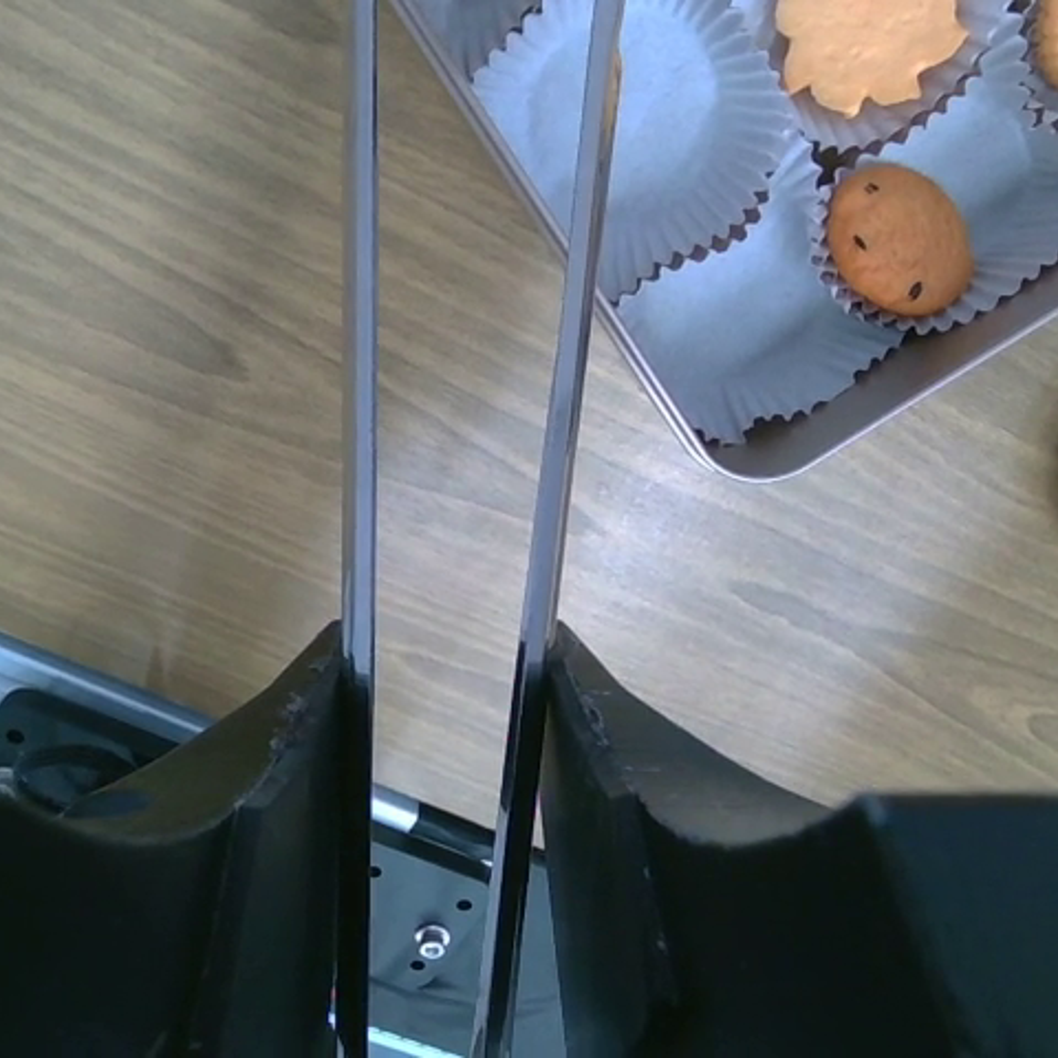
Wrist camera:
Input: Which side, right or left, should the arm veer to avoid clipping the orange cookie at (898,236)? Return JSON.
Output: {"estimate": "left"}
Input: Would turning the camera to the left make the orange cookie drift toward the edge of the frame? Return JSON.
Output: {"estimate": "yes"}
